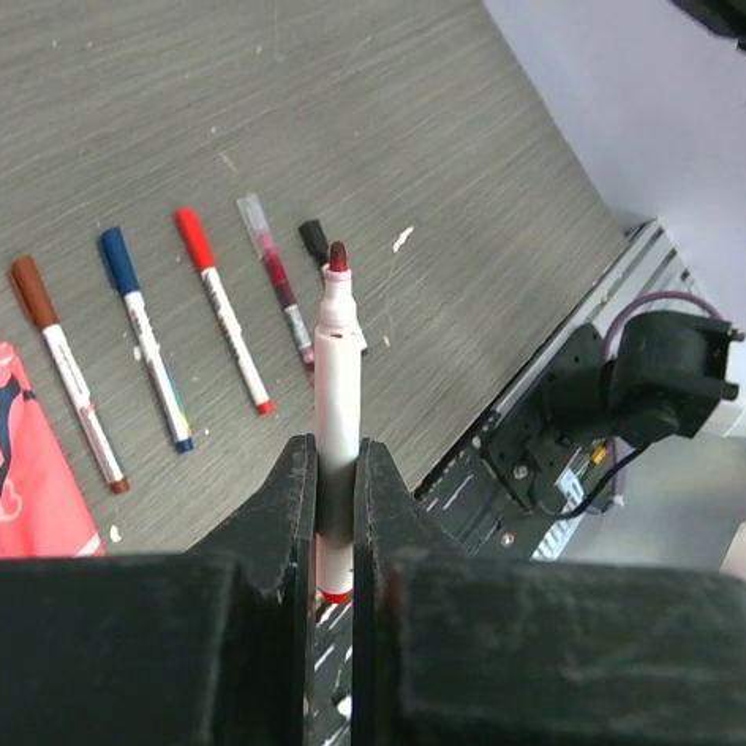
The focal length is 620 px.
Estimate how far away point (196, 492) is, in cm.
37.2
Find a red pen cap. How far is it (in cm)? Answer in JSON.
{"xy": [187, 220], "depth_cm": 39.6}
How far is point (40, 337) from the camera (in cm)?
34.4
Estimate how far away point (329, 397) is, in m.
0.122
